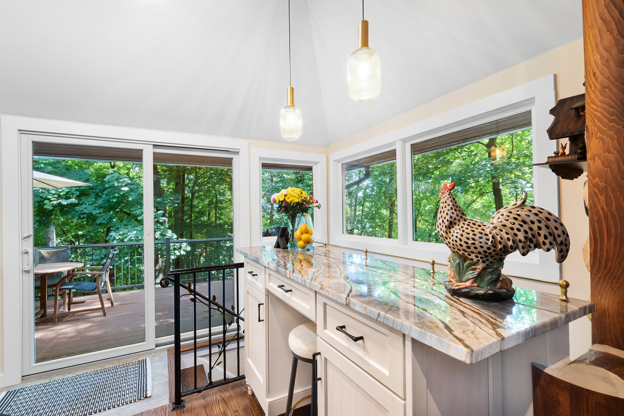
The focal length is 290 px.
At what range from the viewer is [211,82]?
246 centimetres

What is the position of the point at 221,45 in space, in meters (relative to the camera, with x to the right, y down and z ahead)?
(-0.71, -1.27, 2.23)

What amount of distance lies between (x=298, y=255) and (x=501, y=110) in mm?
1498

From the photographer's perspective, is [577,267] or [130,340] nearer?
[577,267]

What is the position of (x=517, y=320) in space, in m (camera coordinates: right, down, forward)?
(0.51, 0.28, 0.71)

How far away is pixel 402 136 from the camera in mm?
2330

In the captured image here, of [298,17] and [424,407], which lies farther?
[298,17]

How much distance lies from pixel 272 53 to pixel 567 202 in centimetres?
228

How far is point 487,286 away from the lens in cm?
86

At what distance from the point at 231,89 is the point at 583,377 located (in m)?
2.75

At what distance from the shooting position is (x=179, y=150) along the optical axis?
2.77 m

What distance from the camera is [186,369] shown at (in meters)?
2.48

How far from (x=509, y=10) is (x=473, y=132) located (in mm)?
694

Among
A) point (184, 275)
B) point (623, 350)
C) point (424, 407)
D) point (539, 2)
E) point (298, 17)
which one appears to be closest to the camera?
point (424, 407)

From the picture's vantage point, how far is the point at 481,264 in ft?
2.76

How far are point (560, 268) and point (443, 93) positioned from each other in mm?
1266

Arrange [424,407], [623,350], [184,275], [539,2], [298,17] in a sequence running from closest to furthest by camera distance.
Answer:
[424,407]
[623,350]
[539,2]
[298,17]
[184,275]

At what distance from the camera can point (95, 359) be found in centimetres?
243

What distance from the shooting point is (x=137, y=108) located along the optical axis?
2.42 meters

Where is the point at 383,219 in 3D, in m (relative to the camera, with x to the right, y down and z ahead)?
(0.67, 0.11, 2.66)

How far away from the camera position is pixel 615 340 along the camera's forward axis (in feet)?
2.88

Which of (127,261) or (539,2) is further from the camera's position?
(127,261)

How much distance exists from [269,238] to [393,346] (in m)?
2.44
